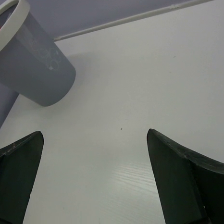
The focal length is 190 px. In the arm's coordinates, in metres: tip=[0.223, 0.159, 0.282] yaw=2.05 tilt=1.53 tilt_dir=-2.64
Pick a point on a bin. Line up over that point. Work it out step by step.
Bin: at (31, 65)
Spot straight below the gripper: (176, 199)
Error right in the picture ≈ -0.270 m
Error up in the picture ≈ 0.341 m
Picture right, in the arm's axes = (cos(yaw), sin(yaw)) = (cos(2.05), sin(2.05)) = (-0.461, 0.887)
Picture up, in the arm's axes = (-sin(yaw), cos(yaw)) = (-0.887, -0.461)
Move = error right · picture right + error up · picture up = -0.270 · (-0.461, 0.887) + 0.341 · (-0.887, -0.461) = (-0.178, -0.397) m
New position = tip + move = (0.223, 0.159) + (-0.178, -0.397) = (0.045, -0.238) m
Length of the move = √((-0.178)² + (-0.397)²) = 0.435 m
Lined up before moving (within 0.02 m)? 0.435 ≥ 0.02, so no
